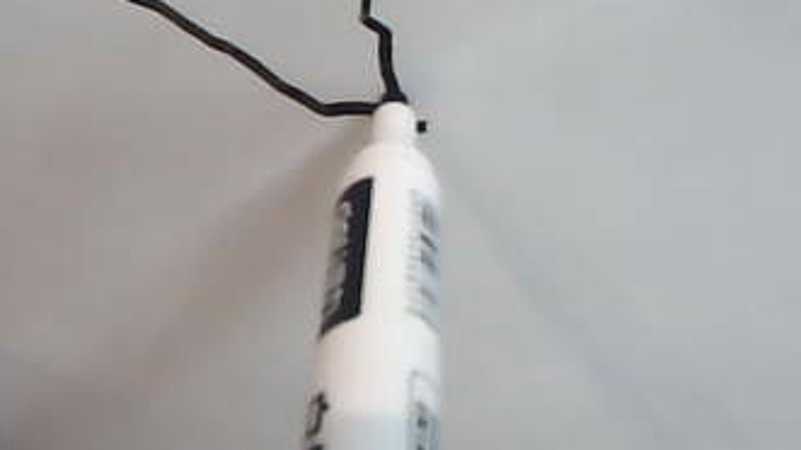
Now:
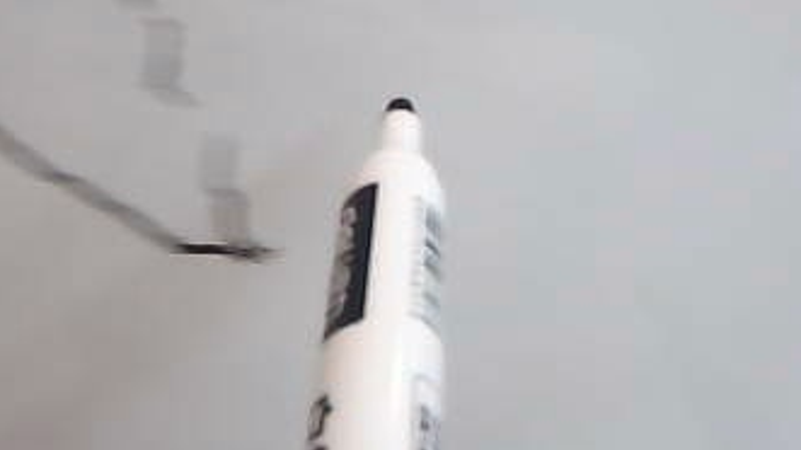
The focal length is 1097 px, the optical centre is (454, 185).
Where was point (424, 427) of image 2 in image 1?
moved
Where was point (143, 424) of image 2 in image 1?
[253, 331]
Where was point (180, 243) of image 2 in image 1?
[295, 99]
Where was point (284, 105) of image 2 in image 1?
out of view
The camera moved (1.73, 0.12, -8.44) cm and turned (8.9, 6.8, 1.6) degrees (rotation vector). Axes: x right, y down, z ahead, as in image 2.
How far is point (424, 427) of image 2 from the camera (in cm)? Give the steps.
In image 1: it moved, so can't triangulate
Depth by eye ≈ 11.5 cm
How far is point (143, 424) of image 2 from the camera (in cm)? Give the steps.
In image 1: (253, 331)
Lens distortion: small
Without the rotation = (253, 331) rotated by (-8.9, -6.8, -1.6) degrees = (112, 525)
Disparity in y = 525 − 424 = 101 px
Pixels from centre = 525 − 185 = 340 px
Depth = (focal length × move down − pixels from centre × move ahead) / disparity = (1097 × 0.12 − 340 × (-8.44)) / 101 = (131.64 − (-2869.6)) / 101 = 3001.24 / 101 = 29.7 cm
